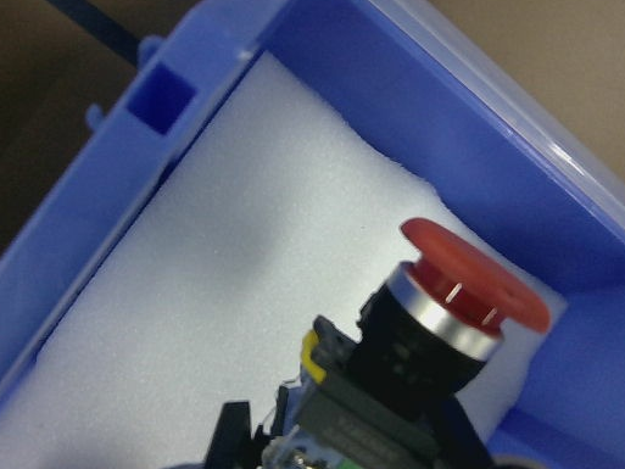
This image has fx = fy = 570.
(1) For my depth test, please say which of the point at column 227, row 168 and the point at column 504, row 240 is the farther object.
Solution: Of the pair the point at column 227, row 168 and the point at column 504, row 240, the one farther out is the point at column 504, row 240.
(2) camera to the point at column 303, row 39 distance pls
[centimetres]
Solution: The distance from the camera to the point at column 303, row 39 is 20.5 cm.
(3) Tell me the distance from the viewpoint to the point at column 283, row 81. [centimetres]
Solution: In camera coordinates, the point at column 283, row 81 has a depth of 21.9 cm.
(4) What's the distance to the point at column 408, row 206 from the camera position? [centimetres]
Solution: The camera is separated from the point at column 408, row 206 by 23.4 cm.
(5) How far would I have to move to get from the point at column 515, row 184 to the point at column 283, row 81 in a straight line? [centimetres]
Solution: The point at column 283, row 81 lies at a distance from the point at column 515, row 184 of about 9.8 cm.
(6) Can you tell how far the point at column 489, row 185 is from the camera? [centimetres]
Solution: Measured from the camera, the point at column 489, row 185 is 22.6 cm away.
